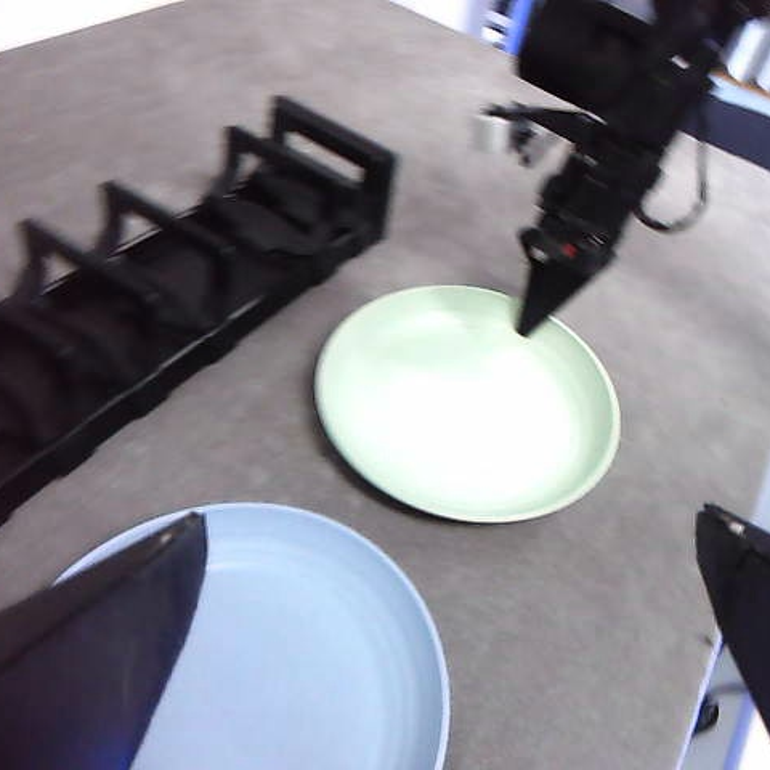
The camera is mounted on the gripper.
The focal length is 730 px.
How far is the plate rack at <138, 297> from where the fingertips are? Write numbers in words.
Three hundred forty-one millimetres

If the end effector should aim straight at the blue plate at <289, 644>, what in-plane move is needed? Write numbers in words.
Eighty-two millimetres left, one hundred seventy-eight millimetres down

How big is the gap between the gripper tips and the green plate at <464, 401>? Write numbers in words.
Three hundred seventy-six millimetres

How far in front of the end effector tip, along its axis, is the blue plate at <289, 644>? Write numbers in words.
One hundred eighty-three millimetres

